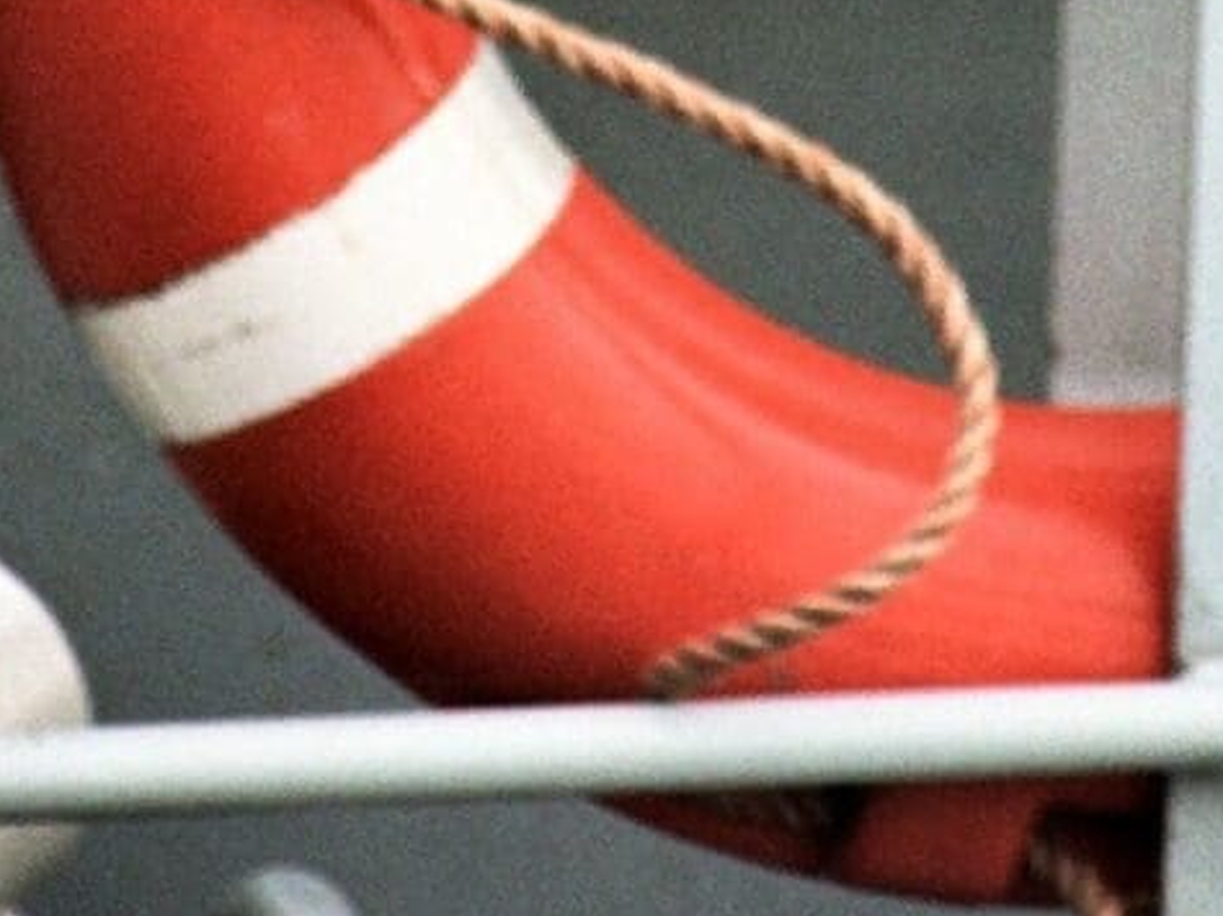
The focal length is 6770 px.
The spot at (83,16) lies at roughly 1.94 m from the camera.
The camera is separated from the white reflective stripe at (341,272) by 1.96 m.
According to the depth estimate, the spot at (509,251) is 1.98 m from the camera.
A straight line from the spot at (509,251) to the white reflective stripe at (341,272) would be 0.05 m long.
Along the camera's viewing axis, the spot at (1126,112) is 2.15 m out.
